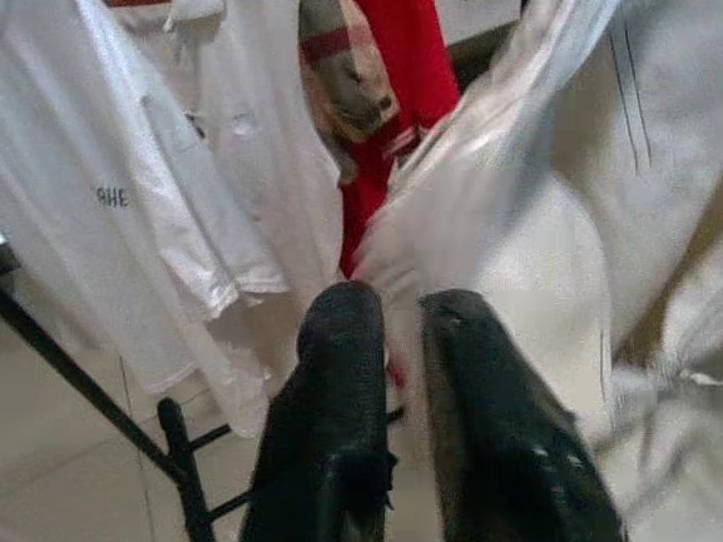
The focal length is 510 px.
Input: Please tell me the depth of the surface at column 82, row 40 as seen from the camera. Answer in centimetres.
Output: approximately 34.3 centimetres
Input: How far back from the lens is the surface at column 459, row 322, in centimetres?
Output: approximately 7.9 centimetres
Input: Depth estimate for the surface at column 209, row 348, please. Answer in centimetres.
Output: approximately 56.4 centimetres
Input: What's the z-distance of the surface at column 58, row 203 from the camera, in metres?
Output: approximately 0.471 metres
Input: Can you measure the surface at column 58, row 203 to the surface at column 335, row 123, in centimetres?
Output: approximately 27.1 centimetres
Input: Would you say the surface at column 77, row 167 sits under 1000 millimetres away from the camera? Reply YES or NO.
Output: YES
